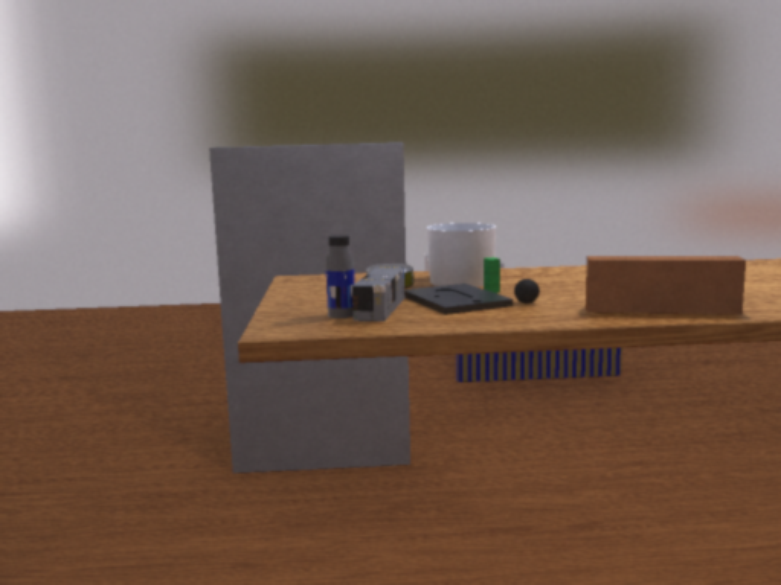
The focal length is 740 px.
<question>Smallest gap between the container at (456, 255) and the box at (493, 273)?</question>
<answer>1.7 in</answer>
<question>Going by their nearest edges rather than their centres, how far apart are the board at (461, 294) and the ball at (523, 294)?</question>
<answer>0.4 in</answer>
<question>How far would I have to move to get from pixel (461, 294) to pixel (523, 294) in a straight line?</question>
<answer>4.2 in</answer>
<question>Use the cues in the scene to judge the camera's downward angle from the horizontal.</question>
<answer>11 degrees</answer>
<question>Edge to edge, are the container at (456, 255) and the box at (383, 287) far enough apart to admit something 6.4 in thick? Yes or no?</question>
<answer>No</answer>
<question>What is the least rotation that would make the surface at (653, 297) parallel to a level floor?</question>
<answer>90 degrees</answer>
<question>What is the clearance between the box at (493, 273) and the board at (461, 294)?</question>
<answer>0.7 in</answer>
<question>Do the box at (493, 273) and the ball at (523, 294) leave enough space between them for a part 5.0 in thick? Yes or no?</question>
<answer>No</answer>
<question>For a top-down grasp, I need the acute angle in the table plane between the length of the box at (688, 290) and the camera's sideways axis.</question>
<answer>10 degrees</answer>
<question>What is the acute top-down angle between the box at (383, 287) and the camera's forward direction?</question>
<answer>12 degrees</answer>
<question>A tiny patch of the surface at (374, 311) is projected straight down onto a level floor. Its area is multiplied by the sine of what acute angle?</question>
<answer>0 degrees</answer>
